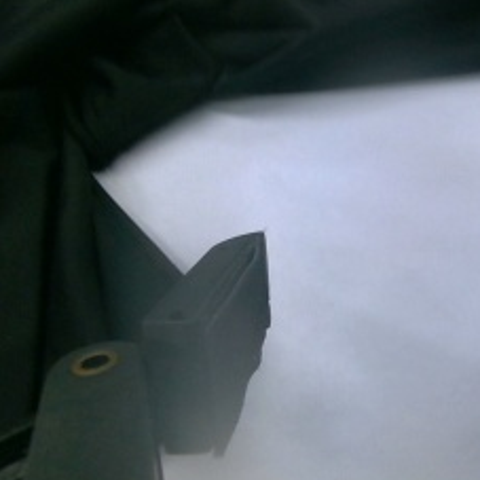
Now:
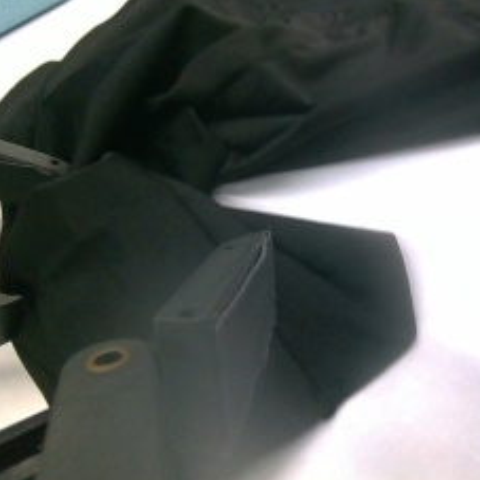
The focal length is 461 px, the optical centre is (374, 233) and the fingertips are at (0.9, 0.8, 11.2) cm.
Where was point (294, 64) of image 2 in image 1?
out of view
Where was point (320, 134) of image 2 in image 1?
[324, 53]
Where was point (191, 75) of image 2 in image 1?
out of view
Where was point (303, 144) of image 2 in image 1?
[306, 63]
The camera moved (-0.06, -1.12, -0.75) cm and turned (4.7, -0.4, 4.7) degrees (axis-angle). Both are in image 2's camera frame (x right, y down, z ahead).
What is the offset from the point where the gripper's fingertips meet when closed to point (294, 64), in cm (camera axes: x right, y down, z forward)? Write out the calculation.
Match in image 1: out of view, so can't triangulate
Estimated depth ≈ 21.0 cm
Right of the camera = (x - centre x) * depth / focal length = (294 - 374) * 21.0 / 461 = -3.6 cm
Down from the camera = (y - centre y) * depth / focal length = (64 - 233) * 21.0 / 461 = -7.7 cm
From the fingertips = (right, down, depth) - fingertips = (-3.6, -7.7, 21.0) - (0.9, 0.8, 11.2) = (-4.5, -8.5, 9.8) cm
Between the fingers? no
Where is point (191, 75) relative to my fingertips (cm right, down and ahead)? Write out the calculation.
Match in image 1: out of view, so can't triangulate
Estimated depth ≈ 19.5 cm
Right of the camera = (x - centre x) * depth / focal length = (191 - 374) * 19.5 / 461 = -7.7 cm
Down from the camera = (y - centre y) * depth / focal length = (75 - 233) * 19.5 / 461 = -6.7 cm
From the fingertips = (right, down, depth) - fingertips = (-7.7, -6.7, 19.5) - (0.9, 0.8, 11.2) = (-8.6, -7.5, 8.3) cm
Between the fingers? no
